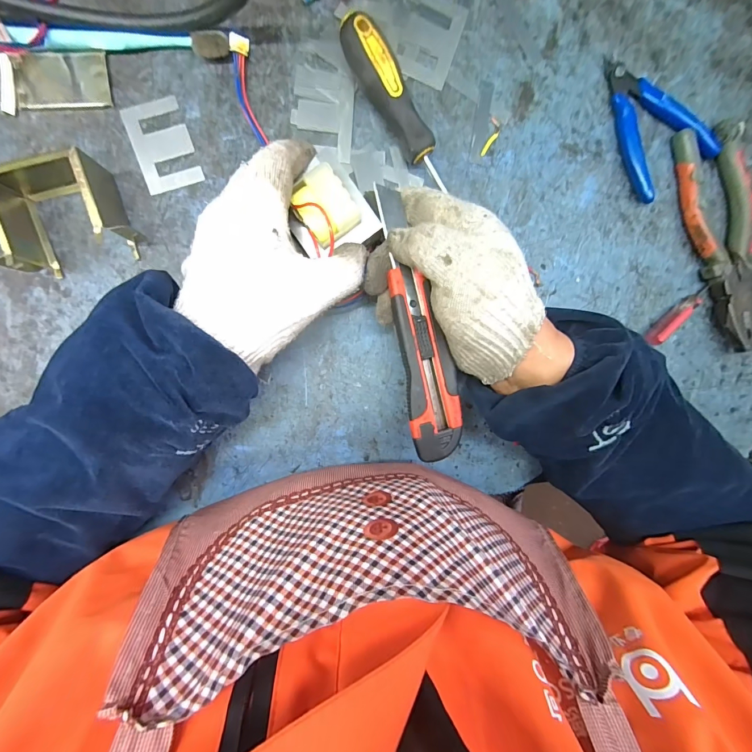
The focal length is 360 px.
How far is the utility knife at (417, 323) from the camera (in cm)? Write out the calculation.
Opposite edges: (395, 189), (438, 459)
Real span parallel to the image plane ≈ 20.1 cm
Span in the image = √((438 - 395)² + (459 - 189)²) = 273 px
Depth = focal length · real span / span in the image = 360 · 20.1 / 273 = 26.5 cm
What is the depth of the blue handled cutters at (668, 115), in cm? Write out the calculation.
Opposite edges: (607, 60), (649, 203)
Real span parallel to the image plane ≈ 12.7 cm
Span in the image = √((649 - 607)² + (203 - 60)²) = 149 px
Depth = focal length · real span / span in the image = 360 · 12.7 / 149 = 30.7 cm
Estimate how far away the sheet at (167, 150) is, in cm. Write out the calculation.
Opposite edges: (145, 102), (177, 190)
Real span parallel to the image plane ≈ 7.3 cm
Span in the image = √((177 - 145)² + (190 - 102)²) = 94 px
Depth = focal length · real span / span in the image = 360 · 7.3 / 94 = 28.0 cm
